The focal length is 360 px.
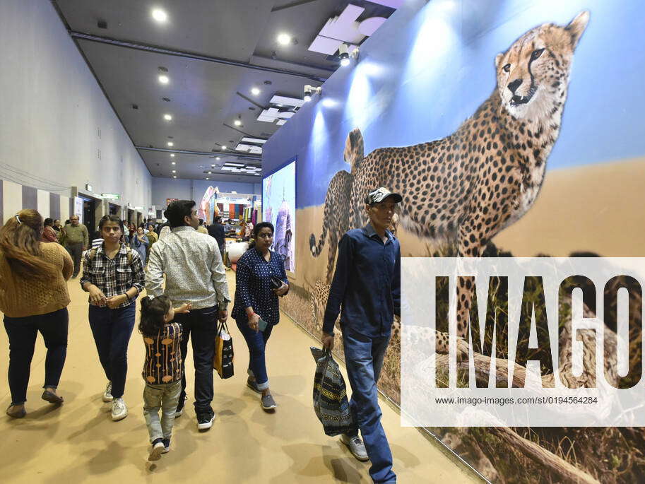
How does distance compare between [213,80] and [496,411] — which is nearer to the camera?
[496,411]

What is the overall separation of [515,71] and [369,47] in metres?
1.84

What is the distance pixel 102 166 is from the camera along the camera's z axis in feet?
38.9

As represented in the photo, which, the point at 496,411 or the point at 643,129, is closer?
the point at 643,129

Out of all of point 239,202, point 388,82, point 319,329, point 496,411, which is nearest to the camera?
point 496,411

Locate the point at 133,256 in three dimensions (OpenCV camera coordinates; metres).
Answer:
(-1.41, 0.11, 2.70)

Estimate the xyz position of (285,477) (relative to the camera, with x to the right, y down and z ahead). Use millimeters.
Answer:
(-209, 1356, 2064)

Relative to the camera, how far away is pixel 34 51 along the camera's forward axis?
6387 millimetres

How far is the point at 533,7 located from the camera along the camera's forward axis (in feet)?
5.86

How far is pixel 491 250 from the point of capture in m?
2.00

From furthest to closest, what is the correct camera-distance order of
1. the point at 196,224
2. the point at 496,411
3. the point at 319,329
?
the point at 319,329, the point at 196,224, the point at 496,411

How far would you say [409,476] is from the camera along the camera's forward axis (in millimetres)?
2072

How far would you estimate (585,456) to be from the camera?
1533 millimetres

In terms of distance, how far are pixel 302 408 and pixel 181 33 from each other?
6639 mm

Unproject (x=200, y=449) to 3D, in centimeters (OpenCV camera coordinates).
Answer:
(-78, 134, 233)

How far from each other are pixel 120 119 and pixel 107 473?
1424cm

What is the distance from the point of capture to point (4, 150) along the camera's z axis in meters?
5.72

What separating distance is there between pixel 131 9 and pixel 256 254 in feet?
17.8

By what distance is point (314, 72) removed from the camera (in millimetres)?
8107

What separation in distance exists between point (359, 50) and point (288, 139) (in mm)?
2401

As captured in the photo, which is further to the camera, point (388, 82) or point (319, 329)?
point (319, 329)

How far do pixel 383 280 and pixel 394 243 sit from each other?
0.77 ft

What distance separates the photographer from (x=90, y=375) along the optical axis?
11.1 ft
